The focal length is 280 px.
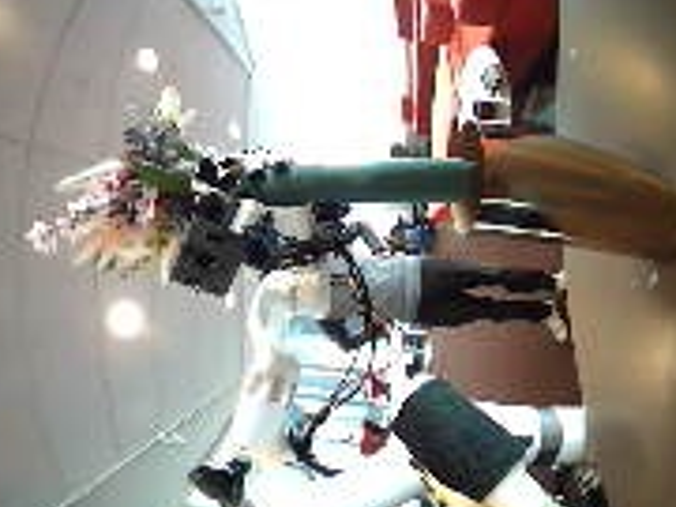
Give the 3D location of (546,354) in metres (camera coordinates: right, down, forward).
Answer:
(1.290, 0.539, 1.461)

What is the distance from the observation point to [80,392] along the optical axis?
1201 mm

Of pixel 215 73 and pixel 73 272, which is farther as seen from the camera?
pixel 215 73

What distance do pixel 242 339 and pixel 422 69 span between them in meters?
4.300

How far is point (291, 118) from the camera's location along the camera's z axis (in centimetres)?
464.1

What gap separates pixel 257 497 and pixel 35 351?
1.678 m

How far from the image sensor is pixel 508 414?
15.21 inches

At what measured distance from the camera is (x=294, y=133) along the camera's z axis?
4.748 metres

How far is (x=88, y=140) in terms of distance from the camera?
4.759ft

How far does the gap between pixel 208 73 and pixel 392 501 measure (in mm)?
4003

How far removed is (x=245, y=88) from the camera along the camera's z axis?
390.2 centimetres

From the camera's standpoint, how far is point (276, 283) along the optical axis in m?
0.546

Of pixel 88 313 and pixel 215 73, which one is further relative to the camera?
pixel 215 73

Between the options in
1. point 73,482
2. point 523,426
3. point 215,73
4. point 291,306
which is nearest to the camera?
point 523,426

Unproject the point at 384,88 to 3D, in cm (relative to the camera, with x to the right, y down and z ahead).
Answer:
(82.4, -272.2, 446.7)

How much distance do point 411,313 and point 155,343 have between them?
203.2cm

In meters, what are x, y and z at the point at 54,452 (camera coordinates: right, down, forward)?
(-1.683, 1.119, 0.873)

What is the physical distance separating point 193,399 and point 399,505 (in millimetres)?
2803

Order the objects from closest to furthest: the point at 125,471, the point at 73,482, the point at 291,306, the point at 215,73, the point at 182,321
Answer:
the point at 291,306, the point at 73,482, the point at 125,471, the point at 182,321, the point at 215,73

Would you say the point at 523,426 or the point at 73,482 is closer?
the point at 523,426

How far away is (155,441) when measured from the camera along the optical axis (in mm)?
1744

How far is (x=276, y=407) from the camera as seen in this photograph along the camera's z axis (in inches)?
16.69

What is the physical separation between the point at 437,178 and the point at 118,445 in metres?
2.490
